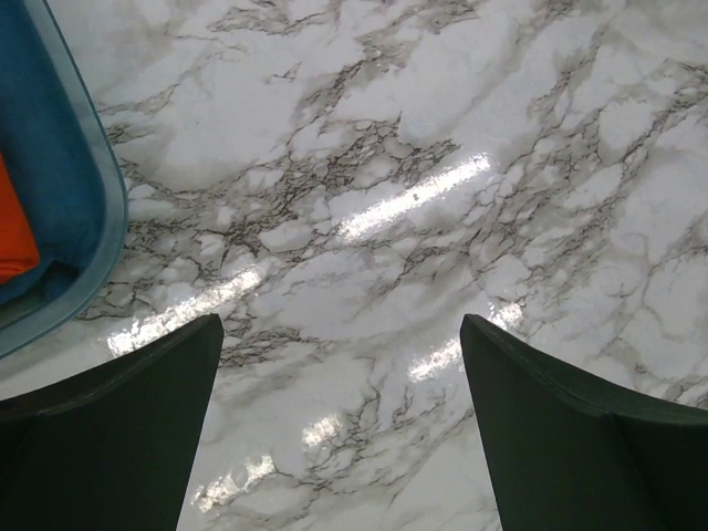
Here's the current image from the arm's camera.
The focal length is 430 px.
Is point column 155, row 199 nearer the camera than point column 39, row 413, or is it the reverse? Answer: Point column 39, row 413 is closest.
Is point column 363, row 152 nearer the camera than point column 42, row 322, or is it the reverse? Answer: Point column 42, row 322 is closest.
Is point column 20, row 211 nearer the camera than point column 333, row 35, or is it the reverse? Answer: Point column 20, row 211 is closest.
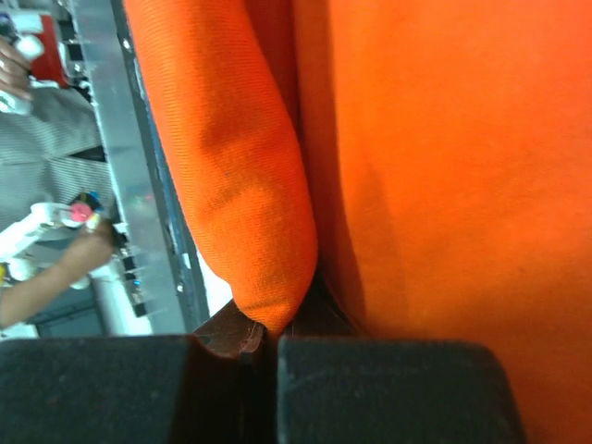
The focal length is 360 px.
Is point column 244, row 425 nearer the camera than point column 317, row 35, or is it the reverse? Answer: Point column 244, row 425 is closest.
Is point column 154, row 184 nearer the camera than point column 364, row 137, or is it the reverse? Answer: Point column 364, row 137 is closest.
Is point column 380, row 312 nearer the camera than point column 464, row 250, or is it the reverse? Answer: Point column 464, row 250 is closest.
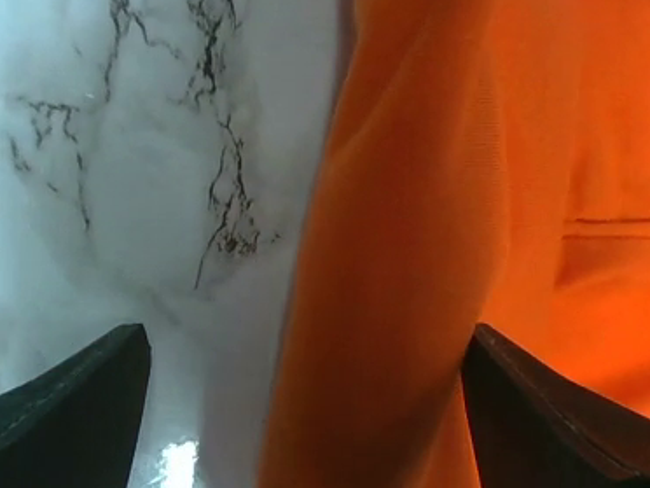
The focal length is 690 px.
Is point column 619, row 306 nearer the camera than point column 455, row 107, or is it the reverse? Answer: Point column 455, row 107 is closest.
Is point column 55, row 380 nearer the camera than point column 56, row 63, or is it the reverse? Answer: Point column 55, row 380 is closest.
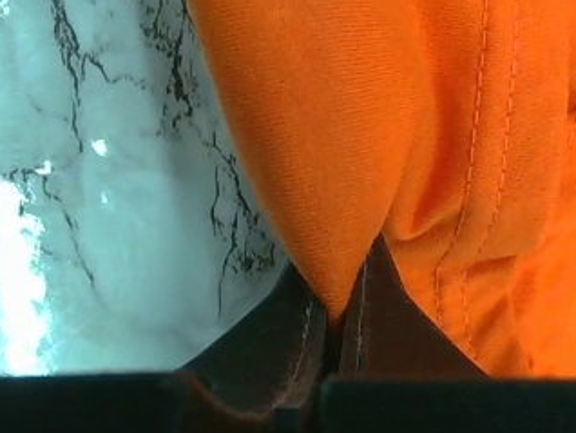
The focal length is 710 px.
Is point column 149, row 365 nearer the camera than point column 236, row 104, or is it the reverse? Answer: Point column 236, row 104 is closest.
